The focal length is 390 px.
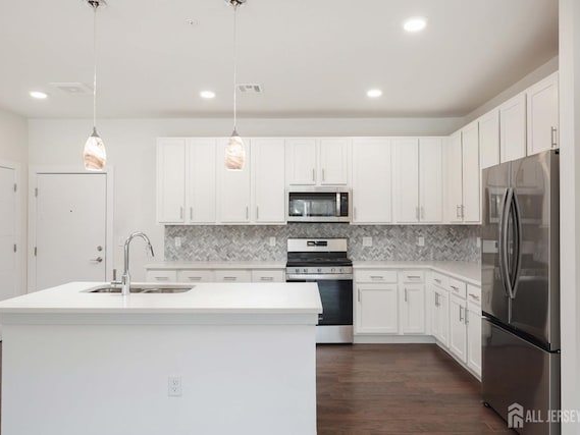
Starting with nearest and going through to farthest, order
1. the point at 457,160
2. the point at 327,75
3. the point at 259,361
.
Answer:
the point at 259,361 → the point at 327,75 → the point at 457,160

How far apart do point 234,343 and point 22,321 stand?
4.04 feet

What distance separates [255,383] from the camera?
2.26m

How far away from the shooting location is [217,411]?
226 cm

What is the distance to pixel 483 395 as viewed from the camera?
9.50 feet

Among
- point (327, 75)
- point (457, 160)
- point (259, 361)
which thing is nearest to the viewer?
point (259, 361)

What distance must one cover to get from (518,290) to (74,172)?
190 inches

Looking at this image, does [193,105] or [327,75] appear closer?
[327,75]

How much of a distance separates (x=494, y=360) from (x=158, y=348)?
222 centimetres

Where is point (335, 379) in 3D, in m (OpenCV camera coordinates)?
(0.39, 1.39, 3.36)

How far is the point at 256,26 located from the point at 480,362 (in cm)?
303

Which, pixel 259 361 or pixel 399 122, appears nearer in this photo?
pixel 259 361

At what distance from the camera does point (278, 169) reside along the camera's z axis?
450 centimetres

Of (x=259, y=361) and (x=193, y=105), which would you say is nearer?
(x=259, y=361)

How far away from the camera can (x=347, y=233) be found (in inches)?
189

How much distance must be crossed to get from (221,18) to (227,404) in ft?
7.75

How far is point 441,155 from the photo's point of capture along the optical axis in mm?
4451

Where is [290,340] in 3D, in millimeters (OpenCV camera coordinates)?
(0, 712, 2262)

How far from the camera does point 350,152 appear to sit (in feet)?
14.8

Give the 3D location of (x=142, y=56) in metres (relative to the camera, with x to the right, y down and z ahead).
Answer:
(-1.16, -1.26, 3.07)

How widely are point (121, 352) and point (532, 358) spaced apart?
237 centimetres

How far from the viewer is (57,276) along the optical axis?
4778mm

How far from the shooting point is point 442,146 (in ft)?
14.6
